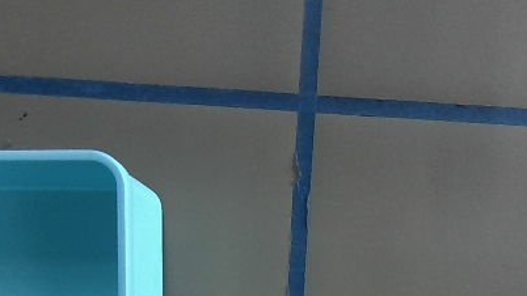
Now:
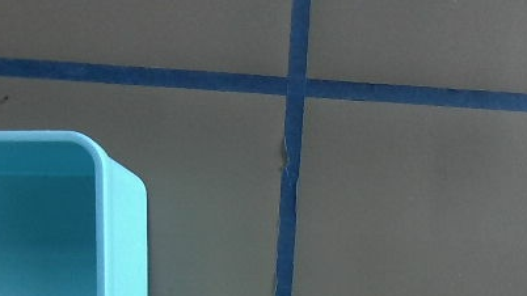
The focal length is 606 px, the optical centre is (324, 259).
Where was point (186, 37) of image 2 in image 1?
[200, 56]
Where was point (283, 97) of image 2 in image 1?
[295, 113]
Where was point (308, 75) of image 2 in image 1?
[319, 92]
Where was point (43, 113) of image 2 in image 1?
[61, 130]
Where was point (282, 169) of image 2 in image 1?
[293, 183]
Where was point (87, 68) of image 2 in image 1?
[103, 86]
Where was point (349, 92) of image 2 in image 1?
[359, 108]
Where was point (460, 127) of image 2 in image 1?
[468, 142]
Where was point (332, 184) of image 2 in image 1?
[342, 197]
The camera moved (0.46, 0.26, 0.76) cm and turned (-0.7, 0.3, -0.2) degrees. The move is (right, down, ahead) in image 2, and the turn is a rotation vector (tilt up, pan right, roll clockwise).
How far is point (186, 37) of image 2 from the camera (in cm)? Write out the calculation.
Match in image 1: (200, 56)
Lens distortion: small
With the camera's turn undone = (200, 56) rotated by (0.7, -0.3, 0.2) degrees = (197, 47)
Shift in x = 197 − 186 = 11 px
Pixels from centre = 197 − 324 = -127 px
Depth = (focal length × move right − pixels from centre × move ahead) ÷ shift = (606 × 0.46 − (-127) × 0.76) ÷ 11 = (278.76 − (-96.52)) ÷ 11 = 375.28 ÷ 11 = 34.1 cm
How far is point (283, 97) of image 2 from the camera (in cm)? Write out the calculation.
Match in image 1: (295, 113)
Lens distortion: small
With the camera's turn undone = (295, 113) rotated by (0.7, -0.3, 0.2) degrees = (292, 105)
Shift in x = 292 − 283 = 9 px, too small to triangulate
Estimated depth ≈ 34.4 cm
